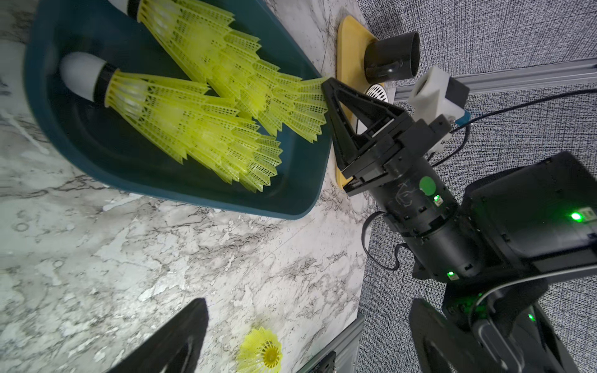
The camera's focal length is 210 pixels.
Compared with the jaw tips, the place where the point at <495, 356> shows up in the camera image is lower.
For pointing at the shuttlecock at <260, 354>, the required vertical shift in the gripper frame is down.
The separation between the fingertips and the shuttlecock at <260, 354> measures 0.28 m.
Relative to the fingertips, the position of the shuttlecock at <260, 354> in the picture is lower.
